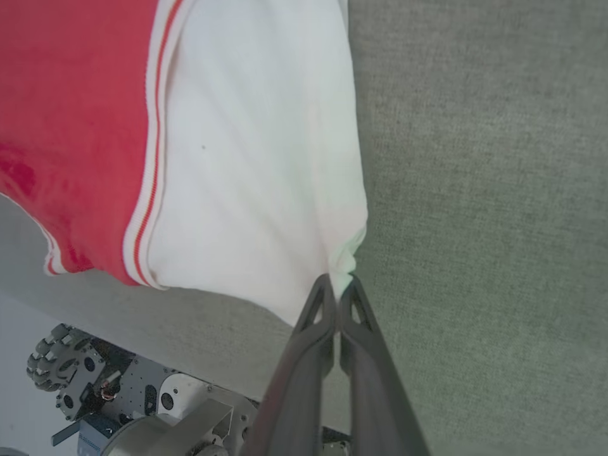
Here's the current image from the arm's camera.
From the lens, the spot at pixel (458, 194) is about 11cm away.
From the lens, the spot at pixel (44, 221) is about 19cm away.
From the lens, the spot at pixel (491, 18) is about 10cm away.
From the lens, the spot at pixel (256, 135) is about 12cm away.
